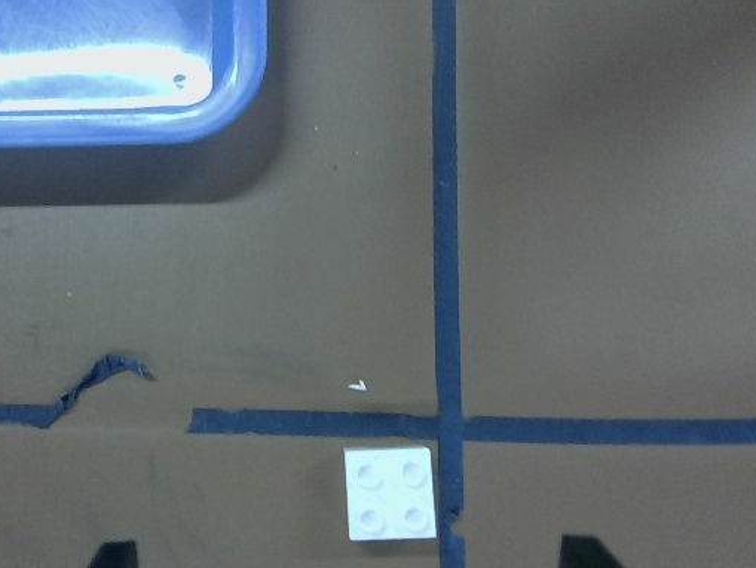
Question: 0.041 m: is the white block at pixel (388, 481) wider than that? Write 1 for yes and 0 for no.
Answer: 0

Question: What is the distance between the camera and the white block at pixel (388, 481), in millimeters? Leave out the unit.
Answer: 251

